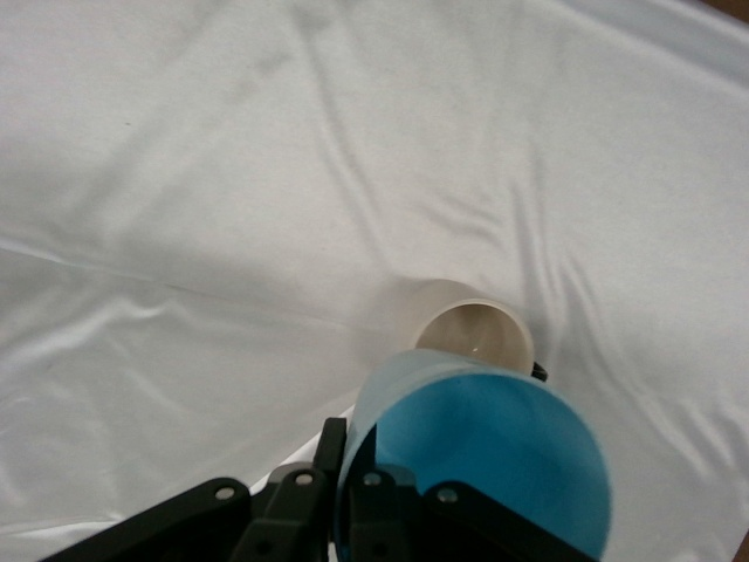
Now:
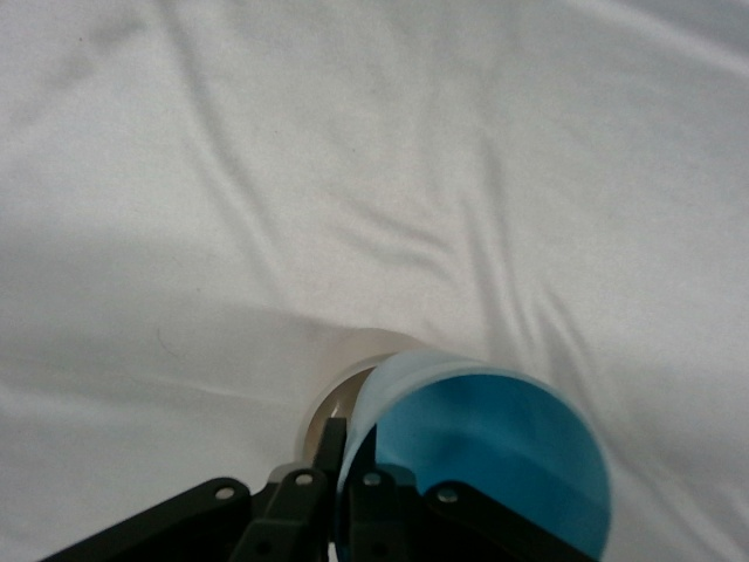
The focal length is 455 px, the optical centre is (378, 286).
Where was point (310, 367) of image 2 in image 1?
[398, 305]
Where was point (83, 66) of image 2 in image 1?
[249, 86]
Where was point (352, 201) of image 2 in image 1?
[434, 188]
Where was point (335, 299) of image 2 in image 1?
[418, 257]
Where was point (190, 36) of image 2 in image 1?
[324, 64]
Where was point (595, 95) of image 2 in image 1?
[618, 110]
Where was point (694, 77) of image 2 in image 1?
[696, 97]
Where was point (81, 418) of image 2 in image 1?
[242, 335]
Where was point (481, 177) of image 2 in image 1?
[528, 172]
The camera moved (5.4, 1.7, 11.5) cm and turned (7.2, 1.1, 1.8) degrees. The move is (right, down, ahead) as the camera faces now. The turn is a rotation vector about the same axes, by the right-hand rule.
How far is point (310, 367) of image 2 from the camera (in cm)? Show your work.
In image 1: (398, 305)
Lens distortion: small
With the camera's turn undone = (398, 305) rotated by (-7.2, -1.1, -1.8) degrees = (391, 362)
Disparity in x = 391 - 310 = 81 px
Pixels from centre = 391 - 378 = 13 px
Depth = (focal length * move right - pixels from centre * move ahead) / disparity = (455 * 5.4 - 13 * 11.5) / 81 = (2457 - 149.5) / 81 = 2307.5 / 81 = 28.5 cm
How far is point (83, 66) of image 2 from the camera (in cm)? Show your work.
In image 1: (249, 86)
Lens distortion: small
With the camera's turn undone = (249, 86) rotated by (-7.2, -1.1, -1.8) degrees = (240, 154)
Disparity in x = 240 - 83 = 157 px
Pixels from centre = 240 - 378 = -138 px
Depth = (focal length * move right - pixels from centre * move ahead) / disparity = (455 * 5.4 - (-138) * 11.5) / 157 = (2457 - (-1587)) / 157 = 4044 / 157 = 25.8 cm
